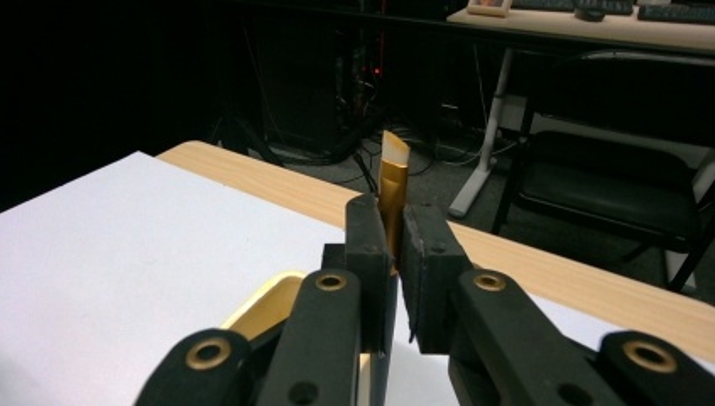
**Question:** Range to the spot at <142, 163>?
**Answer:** 57.5 cm

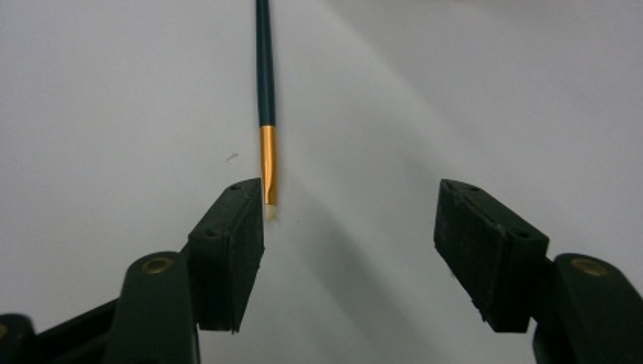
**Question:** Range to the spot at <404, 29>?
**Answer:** 16.9 cm

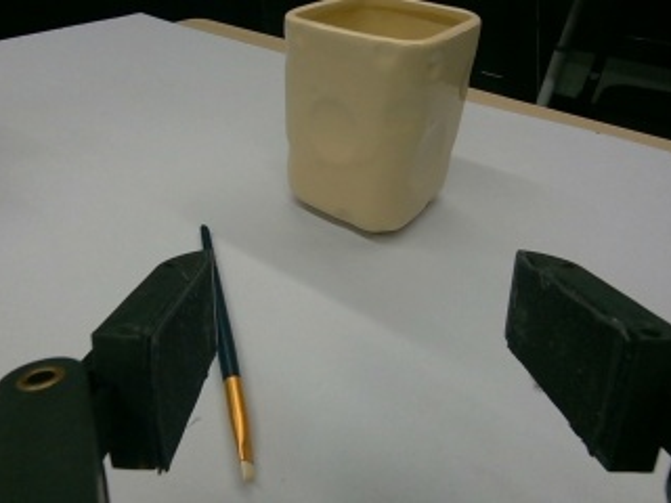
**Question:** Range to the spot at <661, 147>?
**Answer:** 43.4 cm

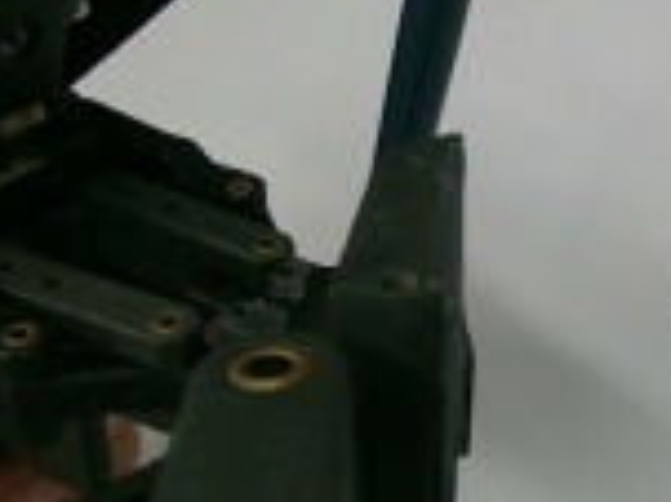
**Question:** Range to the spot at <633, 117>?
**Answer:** 26.9 cm

